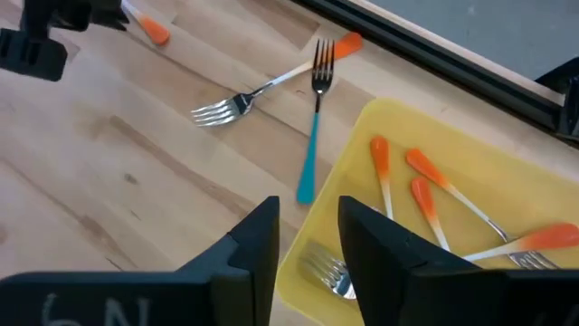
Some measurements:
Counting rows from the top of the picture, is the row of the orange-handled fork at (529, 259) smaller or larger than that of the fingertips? Larger
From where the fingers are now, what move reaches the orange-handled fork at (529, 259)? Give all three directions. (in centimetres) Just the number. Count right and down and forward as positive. 21.0, 12.1, 12.4
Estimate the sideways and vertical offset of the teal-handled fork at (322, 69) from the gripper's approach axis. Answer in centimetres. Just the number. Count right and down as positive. 2.7, -3.8
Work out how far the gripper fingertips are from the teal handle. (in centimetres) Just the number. 19.5
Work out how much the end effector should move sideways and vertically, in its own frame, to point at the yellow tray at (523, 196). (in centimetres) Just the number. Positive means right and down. 21.3, 7.2
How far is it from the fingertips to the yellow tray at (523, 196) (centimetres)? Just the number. 27.3
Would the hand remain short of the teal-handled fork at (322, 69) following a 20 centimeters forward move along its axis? Yes
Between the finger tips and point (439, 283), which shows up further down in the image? Point (439, 283)
